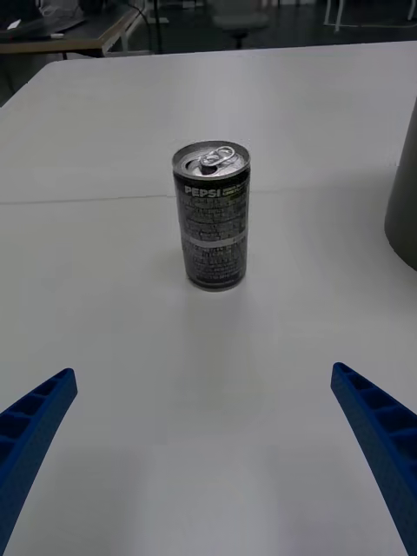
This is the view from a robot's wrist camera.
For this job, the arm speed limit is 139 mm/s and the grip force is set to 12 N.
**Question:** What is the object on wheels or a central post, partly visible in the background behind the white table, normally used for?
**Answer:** It is a chair, used for sitting on.

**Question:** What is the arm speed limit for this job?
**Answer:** 139 mm/s

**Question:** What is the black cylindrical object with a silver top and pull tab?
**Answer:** A drink can

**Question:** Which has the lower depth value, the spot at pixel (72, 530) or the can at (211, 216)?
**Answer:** spot at pixel (72, 530)

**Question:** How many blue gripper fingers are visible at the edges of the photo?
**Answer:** Two

